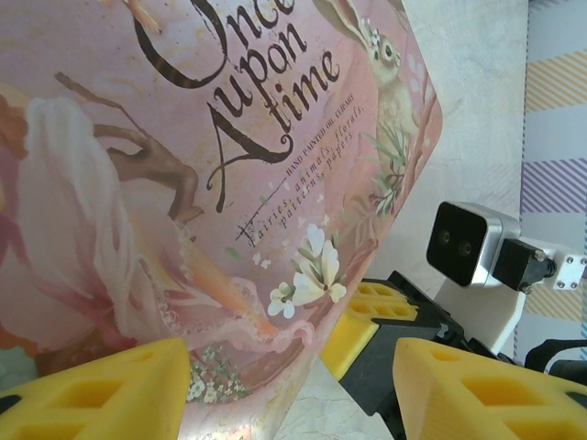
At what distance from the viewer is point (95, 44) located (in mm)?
80

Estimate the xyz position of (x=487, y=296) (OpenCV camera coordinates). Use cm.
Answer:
(11.0, 4.2, 19.8)

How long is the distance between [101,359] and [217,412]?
0.136 feet

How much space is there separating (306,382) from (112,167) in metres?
0.217

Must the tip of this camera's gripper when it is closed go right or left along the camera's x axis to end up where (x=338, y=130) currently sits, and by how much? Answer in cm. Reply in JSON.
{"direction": "right", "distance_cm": 1.8}

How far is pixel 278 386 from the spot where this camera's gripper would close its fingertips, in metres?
0.032

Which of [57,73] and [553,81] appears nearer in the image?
[57,73]

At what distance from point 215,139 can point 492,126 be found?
0.495 meters

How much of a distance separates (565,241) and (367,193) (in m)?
0.610

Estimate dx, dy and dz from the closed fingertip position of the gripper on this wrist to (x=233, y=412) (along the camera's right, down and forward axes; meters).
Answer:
(-0.017, 0.022, 0.014)

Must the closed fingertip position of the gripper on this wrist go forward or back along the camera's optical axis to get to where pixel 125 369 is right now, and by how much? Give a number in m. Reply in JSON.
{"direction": "back", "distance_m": 0.020}

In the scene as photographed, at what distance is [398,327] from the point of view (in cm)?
17.1

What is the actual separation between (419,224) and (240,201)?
0.285m

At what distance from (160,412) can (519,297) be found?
0.602ft

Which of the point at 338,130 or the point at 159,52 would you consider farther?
the point at 338,130

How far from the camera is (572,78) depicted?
586 millimetres

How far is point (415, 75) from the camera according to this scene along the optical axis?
170 millimetres

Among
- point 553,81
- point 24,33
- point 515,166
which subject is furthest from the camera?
point 553,81

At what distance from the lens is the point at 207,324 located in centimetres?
10.1

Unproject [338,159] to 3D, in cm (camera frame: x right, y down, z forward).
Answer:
(1.9, -2.4, 13.6)

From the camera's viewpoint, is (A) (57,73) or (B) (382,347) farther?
(B) (382,347)

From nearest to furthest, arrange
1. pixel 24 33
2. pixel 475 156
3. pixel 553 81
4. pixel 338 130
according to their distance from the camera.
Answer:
1. pixel 24 33
2. pixel 338 130
3. pixel 475 156
4. pixel 553 81

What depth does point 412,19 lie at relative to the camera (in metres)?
0.333

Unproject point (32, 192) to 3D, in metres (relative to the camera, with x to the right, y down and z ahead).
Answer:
(-0.052, -0.006, 0.073)

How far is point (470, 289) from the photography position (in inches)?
8.20

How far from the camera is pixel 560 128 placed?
1.954ft

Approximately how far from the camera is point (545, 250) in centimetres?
18.1
